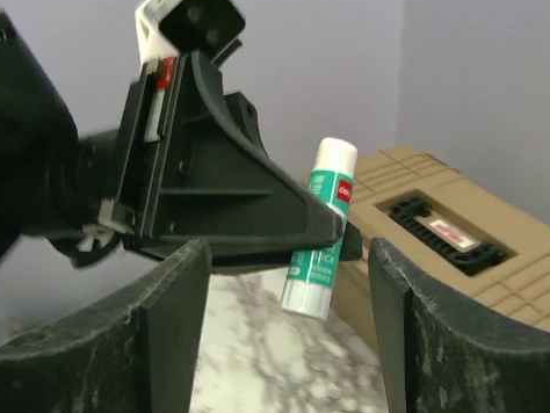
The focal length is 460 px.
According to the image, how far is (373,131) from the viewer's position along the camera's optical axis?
894mm

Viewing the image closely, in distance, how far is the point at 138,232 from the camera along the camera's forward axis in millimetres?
199

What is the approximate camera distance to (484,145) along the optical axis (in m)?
0.725

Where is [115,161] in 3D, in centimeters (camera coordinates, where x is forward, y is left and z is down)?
(21.2, 7.3, -2.1)

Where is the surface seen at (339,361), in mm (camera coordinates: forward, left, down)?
(656, -93, 223)

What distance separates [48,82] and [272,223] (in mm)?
150

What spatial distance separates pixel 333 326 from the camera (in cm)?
71.1

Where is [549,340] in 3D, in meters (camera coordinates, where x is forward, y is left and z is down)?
(0.065, -0.041, 0.020)

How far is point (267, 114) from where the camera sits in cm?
77.7

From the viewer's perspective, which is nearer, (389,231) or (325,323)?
(389,231)

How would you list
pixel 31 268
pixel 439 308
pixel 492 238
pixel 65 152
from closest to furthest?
pixel 439 308
pixel 65 152
pixel 492 238
pixel 31 268

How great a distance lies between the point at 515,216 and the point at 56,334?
59.2 centimetres

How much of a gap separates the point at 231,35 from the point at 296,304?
17.0 centimetres

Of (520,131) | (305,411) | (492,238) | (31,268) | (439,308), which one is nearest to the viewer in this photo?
(439,308)

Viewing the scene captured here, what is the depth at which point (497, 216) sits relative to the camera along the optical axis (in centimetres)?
56.2

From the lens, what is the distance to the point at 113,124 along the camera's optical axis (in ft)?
2.222

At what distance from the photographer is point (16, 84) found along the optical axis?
0.228 meters

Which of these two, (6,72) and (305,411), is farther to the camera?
(305,411)

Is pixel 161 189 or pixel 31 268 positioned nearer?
pixel 161 189

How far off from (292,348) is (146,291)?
61.1 cm

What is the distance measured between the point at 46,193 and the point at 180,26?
11.5 cm

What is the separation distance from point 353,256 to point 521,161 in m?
0.593

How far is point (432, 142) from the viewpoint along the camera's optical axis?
32.92 inches
